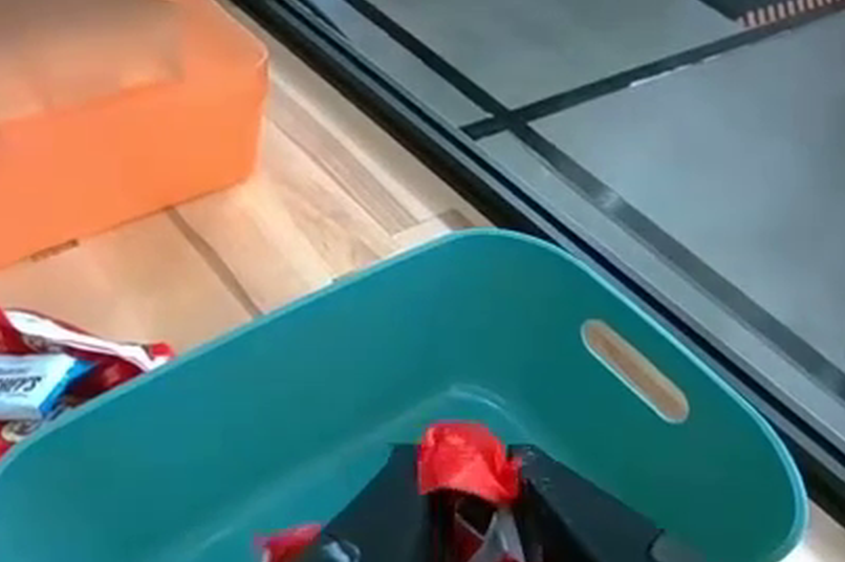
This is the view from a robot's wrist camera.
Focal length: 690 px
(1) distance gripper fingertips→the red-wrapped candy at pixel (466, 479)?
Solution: roughly 1.5 cm
